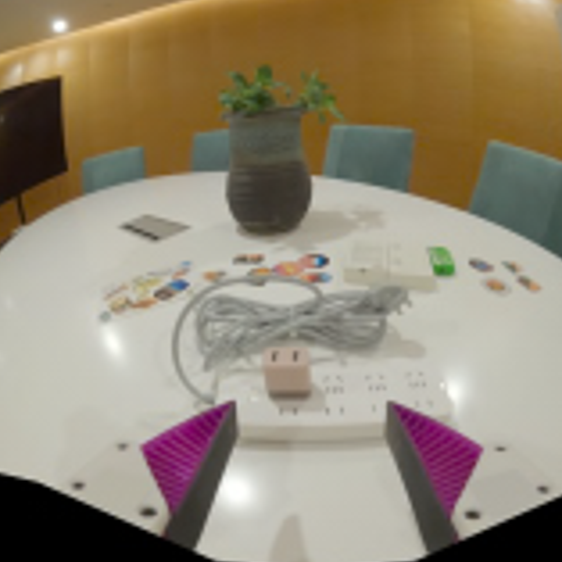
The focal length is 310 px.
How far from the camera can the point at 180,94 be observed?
2730 mm

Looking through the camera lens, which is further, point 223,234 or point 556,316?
point 223,234

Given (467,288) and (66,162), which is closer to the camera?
(467,288)

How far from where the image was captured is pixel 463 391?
28.8 centimetres

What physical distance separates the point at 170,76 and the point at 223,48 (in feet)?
2.059

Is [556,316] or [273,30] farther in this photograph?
[273,30]

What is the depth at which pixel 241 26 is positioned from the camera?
2430 mm

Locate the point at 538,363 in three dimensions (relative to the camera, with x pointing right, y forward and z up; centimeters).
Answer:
(33.4, 29.4, -10.8)

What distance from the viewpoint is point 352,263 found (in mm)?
508

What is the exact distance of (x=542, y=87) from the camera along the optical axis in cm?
124.1

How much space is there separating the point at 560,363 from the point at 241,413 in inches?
16.17

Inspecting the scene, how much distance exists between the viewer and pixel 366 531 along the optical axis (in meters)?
0.179

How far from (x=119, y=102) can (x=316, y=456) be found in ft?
11.632

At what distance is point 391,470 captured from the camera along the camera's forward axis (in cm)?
22.6

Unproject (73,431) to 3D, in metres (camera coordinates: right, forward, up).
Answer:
(-0.250, 0.269, -0.170)

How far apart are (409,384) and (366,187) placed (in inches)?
36.78

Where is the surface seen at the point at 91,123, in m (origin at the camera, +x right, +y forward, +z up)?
(-2.055, 2.503, 1.648)

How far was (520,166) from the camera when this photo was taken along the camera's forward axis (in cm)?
86.9

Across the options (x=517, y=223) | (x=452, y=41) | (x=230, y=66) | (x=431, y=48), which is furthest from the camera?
(x=230, y=66)

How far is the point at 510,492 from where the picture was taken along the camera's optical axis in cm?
5.6

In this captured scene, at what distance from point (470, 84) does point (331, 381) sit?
8.248 ft

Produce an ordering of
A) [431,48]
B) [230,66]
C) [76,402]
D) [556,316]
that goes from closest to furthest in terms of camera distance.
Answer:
[76,402] < [556,316] < [431,48] < [230,66]

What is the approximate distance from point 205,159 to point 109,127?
1835 mm
